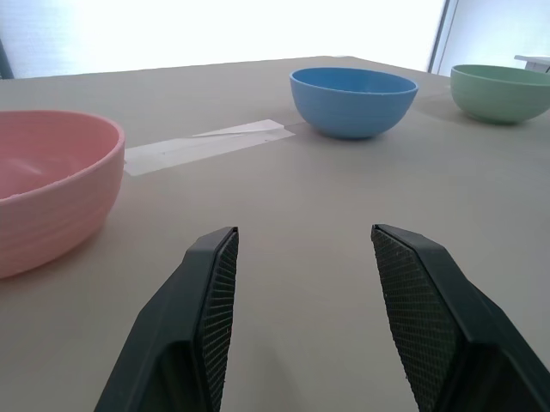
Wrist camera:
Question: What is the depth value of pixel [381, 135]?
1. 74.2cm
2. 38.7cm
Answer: 2

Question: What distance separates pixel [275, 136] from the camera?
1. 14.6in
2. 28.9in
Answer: 1

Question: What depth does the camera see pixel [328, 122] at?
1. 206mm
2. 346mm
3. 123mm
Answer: 2

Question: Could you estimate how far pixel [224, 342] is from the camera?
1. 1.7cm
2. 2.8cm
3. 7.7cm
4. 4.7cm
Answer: 3

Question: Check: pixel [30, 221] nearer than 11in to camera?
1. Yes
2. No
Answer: 1

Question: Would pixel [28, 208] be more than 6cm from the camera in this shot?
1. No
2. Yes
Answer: 2

